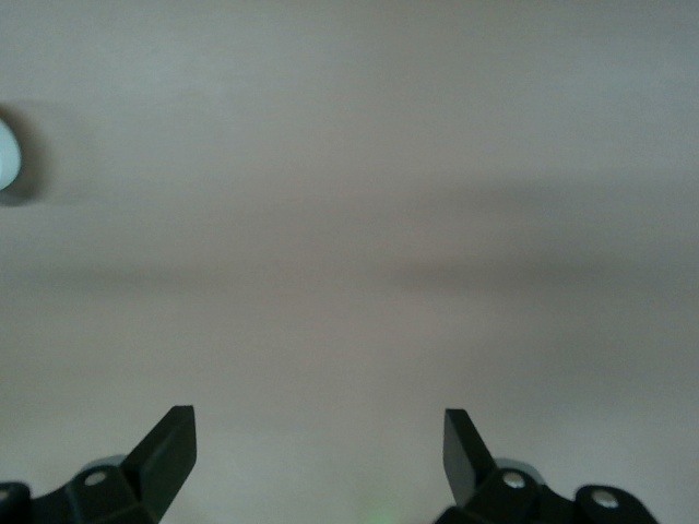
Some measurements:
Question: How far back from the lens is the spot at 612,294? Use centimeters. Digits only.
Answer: 53.6

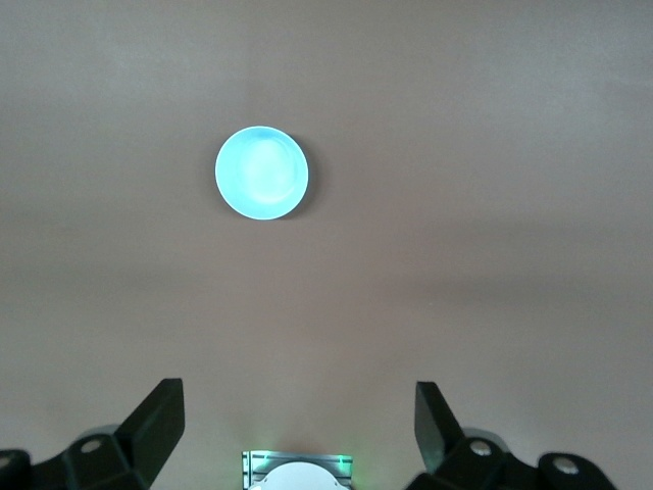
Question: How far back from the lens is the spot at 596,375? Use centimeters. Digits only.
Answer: 63.5

